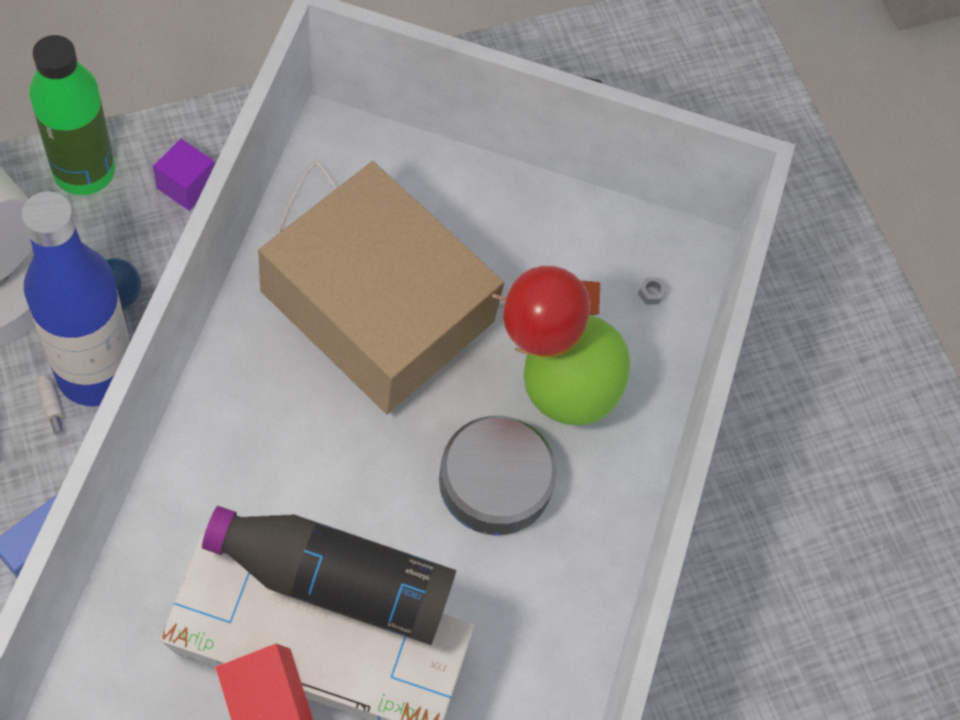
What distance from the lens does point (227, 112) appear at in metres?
1.28

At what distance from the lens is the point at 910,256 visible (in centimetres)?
227.6

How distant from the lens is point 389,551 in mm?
989

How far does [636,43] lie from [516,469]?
0.44 meters

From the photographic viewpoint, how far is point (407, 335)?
1.10m

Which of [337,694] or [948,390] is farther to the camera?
[948,390]

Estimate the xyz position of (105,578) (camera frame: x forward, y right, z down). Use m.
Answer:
(1.093, -0.266, 0.155)

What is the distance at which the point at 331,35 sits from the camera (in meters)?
1.21

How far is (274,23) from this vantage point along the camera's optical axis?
2.35 m

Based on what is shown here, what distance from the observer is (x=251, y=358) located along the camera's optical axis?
117.8cm

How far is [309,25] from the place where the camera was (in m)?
1.21

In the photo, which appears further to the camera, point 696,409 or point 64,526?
point 696,409

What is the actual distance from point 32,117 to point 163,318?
129.7 cm

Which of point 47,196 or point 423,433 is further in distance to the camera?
point 423,433

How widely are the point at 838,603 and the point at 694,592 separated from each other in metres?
0.11

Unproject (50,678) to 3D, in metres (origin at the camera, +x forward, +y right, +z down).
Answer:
(1.059, -0.296, 0.220)

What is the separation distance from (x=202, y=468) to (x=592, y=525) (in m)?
0.29
